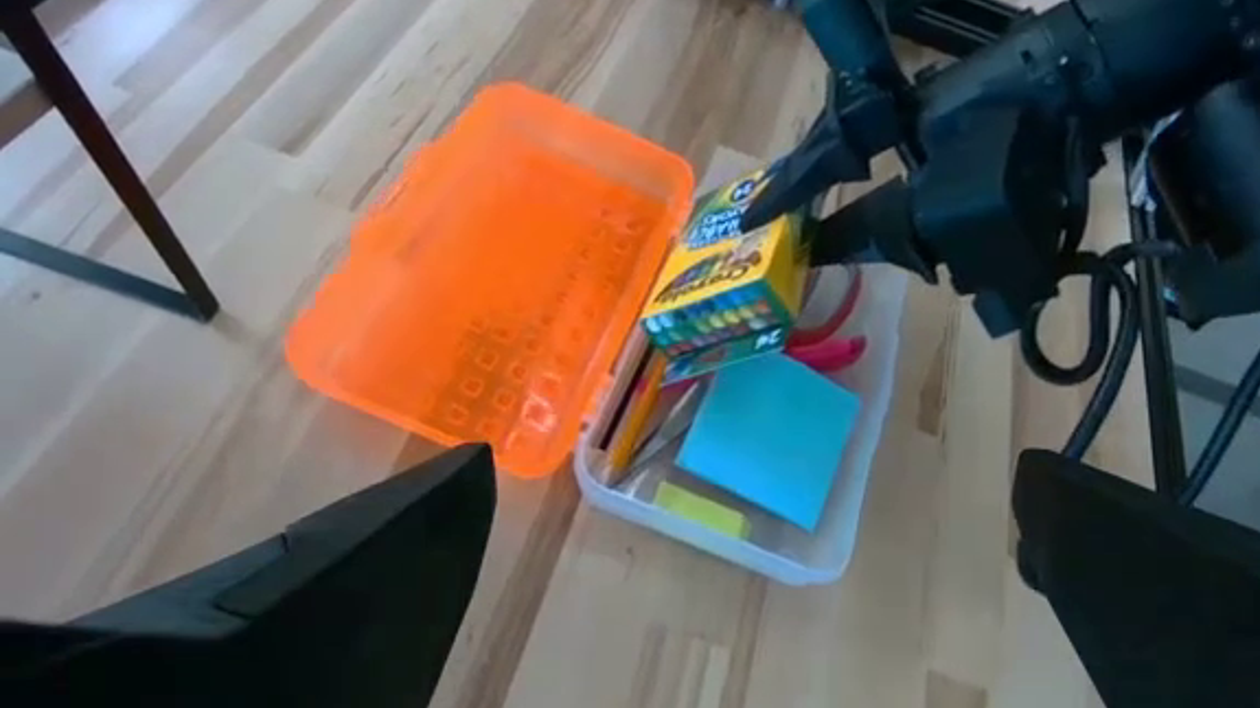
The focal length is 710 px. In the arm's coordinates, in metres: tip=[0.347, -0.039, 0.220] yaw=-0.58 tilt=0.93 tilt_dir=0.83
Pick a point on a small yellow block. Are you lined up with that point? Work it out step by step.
Small yellow block: pixel (702, 509)
Spot straight below the gripper: (616, 693)
Gap right in the picture ≈ 0.034 m
Gap up in the picture ≈ 0.082 m
Picture right, in the arm's axes = (cos(yaw), sin(yaw)) = (cos(-0.58), sin(-0.58)) = (0.836, -0.548)
Picture up, in the arm's axes = (-sin(yaw), cos(yaw)) = (0.548, 0.836)
Move = gap right × picture right + gap up × picture up = 0.034 × (0.836, -0.548) + 0.082 × (0.548, 0.836) = (0.073, 0.050) m
New position = tip + move = (0.347, -0.039) + (0.073, 0.050) = (0.420, 0.011) m
Length of the move = √(0.073² + 0.050²) = 0.088 m
Lined up (within 0.02 m)? 0.088 ≥ 0.02, so no
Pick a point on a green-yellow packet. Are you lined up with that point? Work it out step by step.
Green-yellow packet: pixel (724, 283)
Spot straight below the gripper: (616, 693)
Gap right in the picture ≈ 0.026 m
Gap up in the picture ≈ 0.150 m
Picture right, in the arm's axes = (cos(yaw), sin(yaw)) = (cos(-0.58), sin(-0.58)) = (0.836, -0.548)
Picture up, in the arm's axes = (-sin(yaw), cos(yaw)) = (0.548, 0.836)
Move = gap right × picture right + gap up × picture up = 0.026 × (0.836, -0.548) + 0.150 × (0.548, 0.836) = (0.104, 0.111) m
New position = tip + move = (0.347, -0.039) + (0.104, 0.111) = (0.451, 0.072) m
Length of the move = √(0.104² + 0.111²) = 0.152 m
Lined up (within 0.02 m)? 0.152 ≥ 0.02, so no
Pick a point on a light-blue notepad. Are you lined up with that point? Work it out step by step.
Light-blue notepad: pixel (765, 441)
Spot straight below the gripper: (616, 693)
Gap right in the picture ≈ 0.064 m
Gap up in the picture ≈ 0.114 m
Picture right, in the arm's axes = (cos(yaw), sin(yaw)) = (cos(-0.58), sin(-0.58)) = (0.836, -0.548)
Picture up, in the arm's axes = (-sin(yaw), cos(yaw)) = (0.548, 0.836)
Move = gap right × picture right + gap up × picture up = 0.064 × (0.836, -0.548) + 0.114 × (0.548, 0.836) = (0.116, 0.060) m
New position = tip + move = (0.347, -0.039) + (0.116, 0.060) = (0.463, 0.021) m
Length of the move = √(0.116² + 0.060²) = 0.131 m
Lined up (within 0.02 m)? 0.131 ≥ 0.02, so no
